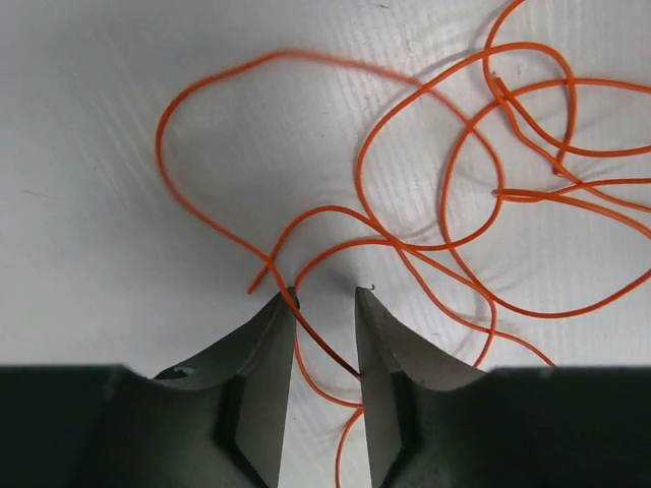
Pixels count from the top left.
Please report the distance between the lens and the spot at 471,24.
Somewhere near 12.2 cm.
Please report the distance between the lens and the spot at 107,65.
Somewhere near 11.6 cm.
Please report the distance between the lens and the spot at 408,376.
Somewhere near 6.9 cm.
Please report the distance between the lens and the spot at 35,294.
Somewhere near 14.0 cm.
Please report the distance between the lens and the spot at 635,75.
Somewhere near 13.3 cm.
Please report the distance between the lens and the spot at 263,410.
Somewhere near 7.8 cm.
